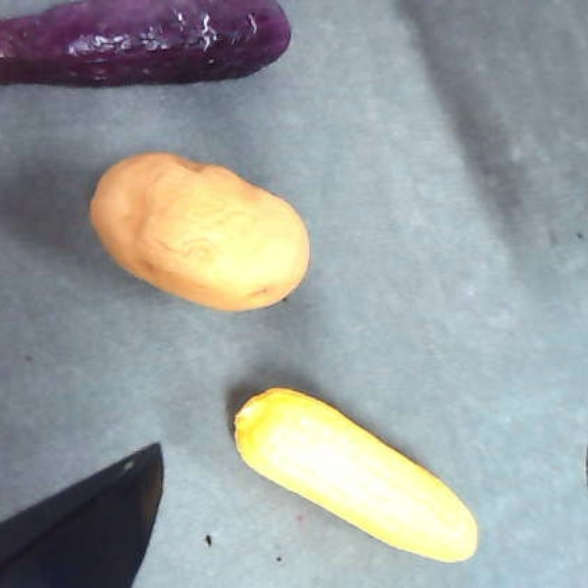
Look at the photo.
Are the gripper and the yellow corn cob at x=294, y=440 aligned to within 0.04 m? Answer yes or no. No
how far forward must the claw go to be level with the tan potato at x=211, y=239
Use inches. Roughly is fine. 6 in in the pointing direction.
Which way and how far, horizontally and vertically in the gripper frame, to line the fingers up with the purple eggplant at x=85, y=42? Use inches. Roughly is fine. Shift 5 in left and 4 in up.
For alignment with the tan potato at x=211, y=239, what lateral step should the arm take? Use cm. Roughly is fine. It's 7 cm left.
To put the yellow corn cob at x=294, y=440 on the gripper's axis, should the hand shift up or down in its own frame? Move the gripper down.
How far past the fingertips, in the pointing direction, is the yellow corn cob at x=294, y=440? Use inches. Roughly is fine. Around 5 in to go.
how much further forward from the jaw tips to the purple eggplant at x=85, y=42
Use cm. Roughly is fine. 20 cm more.
